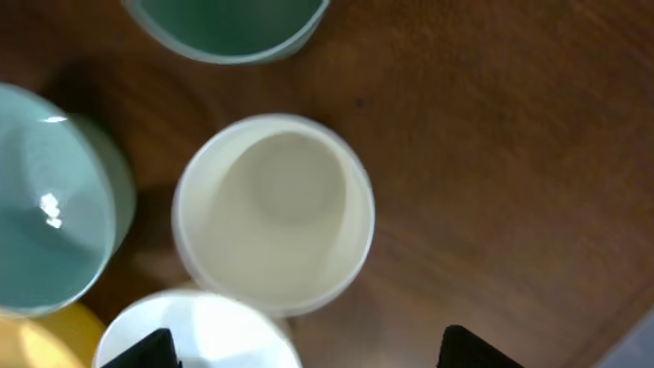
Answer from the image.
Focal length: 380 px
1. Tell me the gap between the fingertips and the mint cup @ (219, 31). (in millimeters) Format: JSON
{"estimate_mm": 178}
